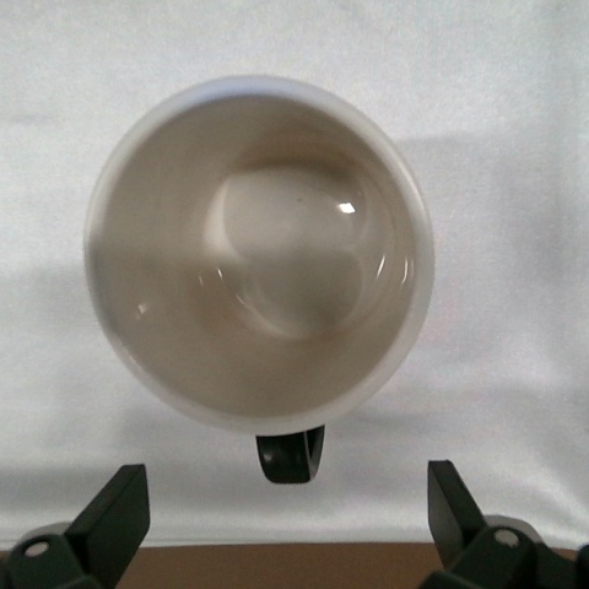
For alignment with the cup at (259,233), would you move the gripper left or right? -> left
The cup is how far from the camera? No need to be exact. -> 21 cm
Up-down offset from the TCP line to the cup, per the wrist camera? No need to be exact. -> up: 8 cm
